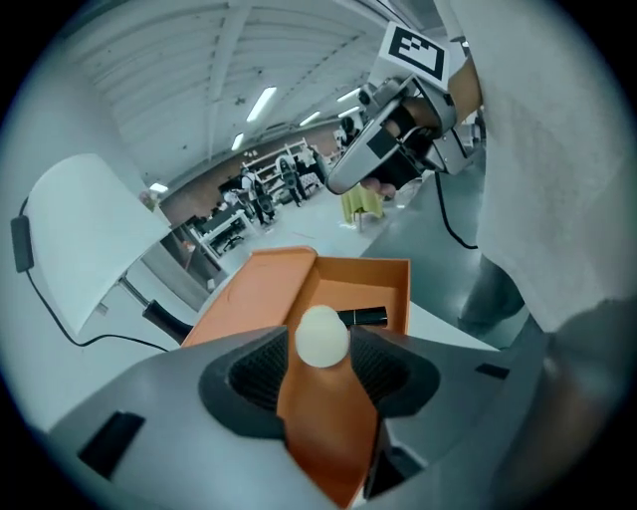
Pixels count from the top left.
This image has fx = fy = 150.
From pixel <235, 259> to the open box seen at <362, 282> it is 4.7 feet.
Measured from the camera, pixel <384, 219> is 6.9 feet away.
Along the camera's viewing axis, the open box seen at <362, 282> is 0.7 feet out.
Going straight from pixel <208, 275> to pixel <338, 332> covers 4.9 feet.
